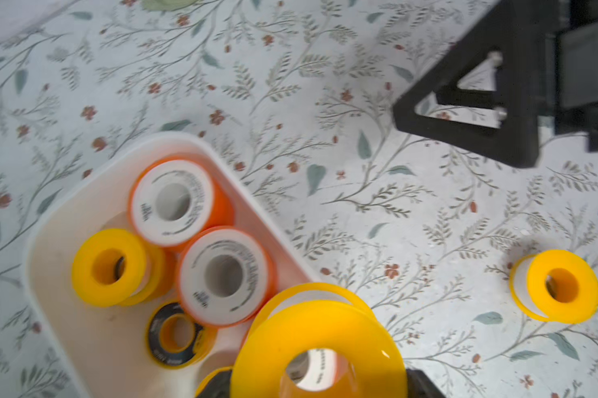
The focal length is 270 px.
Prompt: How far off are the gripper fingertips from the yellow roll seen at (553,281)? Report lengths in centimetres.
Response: 25.4

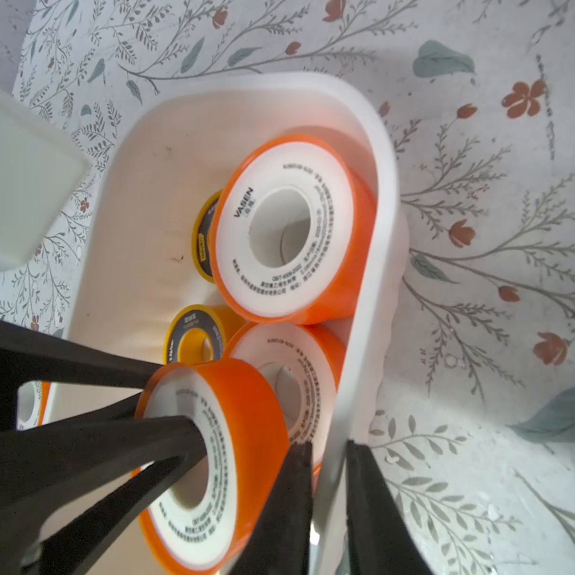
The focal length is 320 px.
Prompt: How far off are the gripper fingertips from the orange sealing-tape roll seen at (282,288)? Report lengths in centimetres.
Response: 6.0

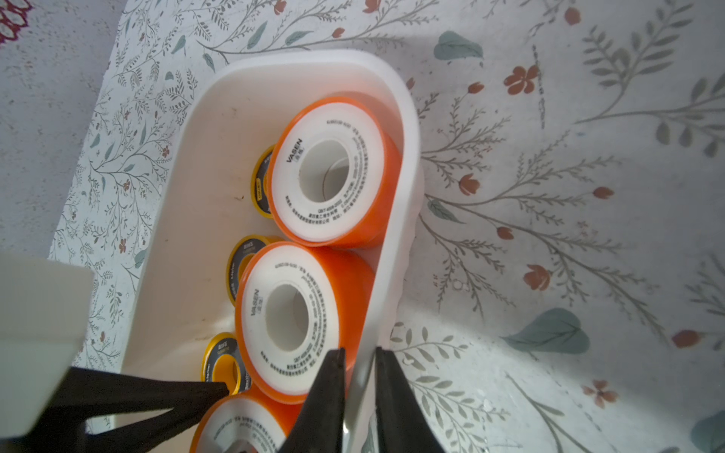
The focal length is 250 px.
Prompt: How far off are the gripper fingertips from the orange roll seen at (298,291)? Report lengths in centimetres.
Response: 5.4

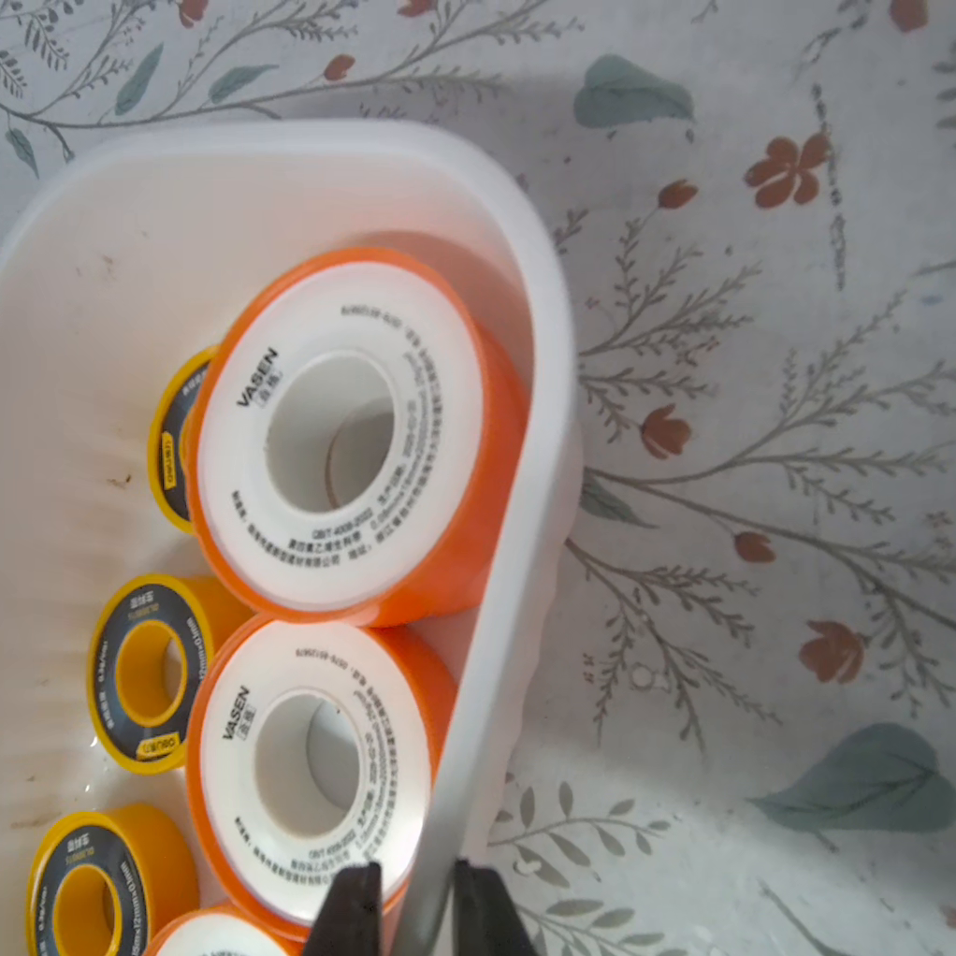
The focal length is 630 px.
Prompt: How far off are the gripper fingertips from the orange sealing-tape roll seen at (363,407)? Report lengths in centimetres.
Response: 9.1

